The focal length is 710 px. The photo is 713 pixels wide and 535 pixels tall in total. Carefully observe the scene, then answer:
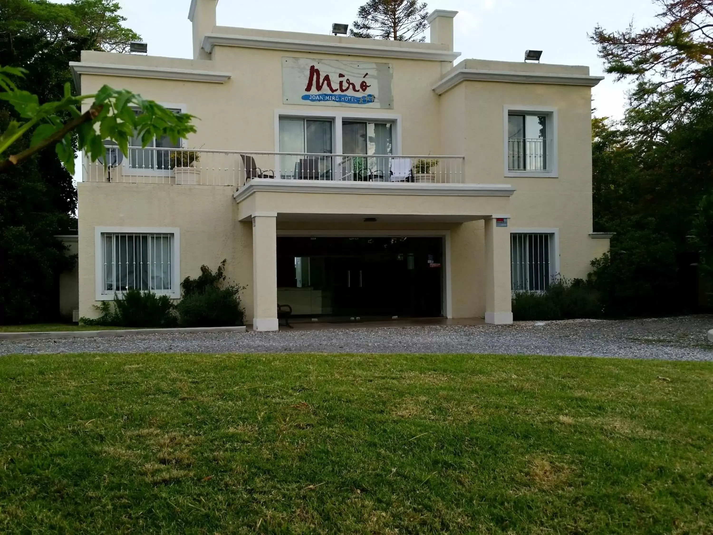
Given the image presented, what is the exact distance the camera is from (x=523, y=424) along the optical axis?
5.63 meters

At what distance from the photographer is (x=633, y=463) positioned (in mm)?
4895

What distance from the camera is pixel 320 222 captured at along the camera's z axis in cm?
1759

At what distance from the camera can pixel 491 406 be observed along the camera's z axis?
6.10 meters

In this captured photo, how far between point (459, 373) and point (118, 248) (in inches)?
416

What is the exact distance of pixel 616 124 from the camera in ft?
86.0

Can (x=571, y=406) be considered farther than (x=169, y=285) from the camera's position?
No

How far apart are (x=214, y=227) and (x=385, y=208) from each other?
4.04m

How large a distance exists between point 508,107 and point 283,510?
15.6m

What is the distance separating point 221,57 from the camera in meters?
17.5

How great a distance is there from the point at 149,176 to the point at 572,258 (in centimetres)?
1087

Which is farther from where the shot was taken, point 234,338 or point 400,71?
point 400,71

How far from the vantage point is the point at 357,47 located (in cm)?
1806

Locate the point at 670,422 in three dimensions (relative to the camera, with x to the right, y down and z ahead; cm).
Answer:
(256, 126, 578)

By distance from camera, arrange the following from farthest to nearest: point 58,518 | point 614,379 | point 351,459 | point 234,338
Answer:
1. point 234,338
2. point 614,379
3. point 351,459
4. point 58,518

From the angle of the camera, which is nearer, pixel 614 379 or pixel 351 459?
pixel 351 459

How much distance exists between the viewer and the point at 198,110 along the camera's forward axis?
56.5 feet

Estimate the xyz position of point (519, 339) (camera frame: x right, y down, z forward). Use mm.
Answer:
(2787, 1230, 12094)

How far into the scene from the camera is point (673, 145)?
19719 millimetres

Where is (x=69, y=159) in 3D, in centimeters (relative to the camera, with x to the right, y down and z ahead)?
(-103, -39, 254)

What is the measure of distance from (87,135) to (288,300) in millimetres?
16064

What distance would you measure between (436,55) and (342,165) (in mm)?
4115

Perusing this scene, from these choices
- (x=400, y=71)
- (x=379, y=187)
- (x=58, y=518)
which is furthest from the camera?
(x=400, y=71)
